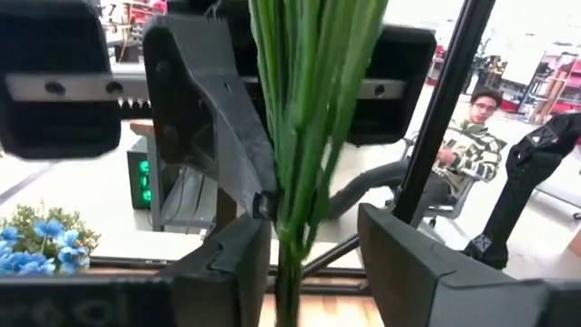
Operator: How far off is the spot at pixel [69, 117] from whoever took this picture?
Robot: About 0.128 metres.
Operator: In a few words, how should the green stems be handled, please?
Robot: Grip gently to avoid crushing them.
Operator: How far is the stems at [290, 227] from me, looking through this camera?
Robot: About 0.082 metres.
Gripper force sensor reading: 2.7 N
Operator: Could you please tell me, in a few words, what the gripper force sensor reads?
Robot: It reads 2.7 N.
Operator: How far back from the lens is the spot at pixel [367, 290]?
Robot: About 0.713 metres.
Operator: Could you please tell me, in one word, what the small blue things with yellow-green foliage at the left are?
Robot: Flowers
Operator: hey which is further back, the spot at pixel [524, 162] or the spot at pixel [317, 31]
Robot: The spot at pixel [524, 162].
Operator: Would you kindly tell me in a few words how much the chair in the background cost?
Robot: Sorry, the photo can't show that.
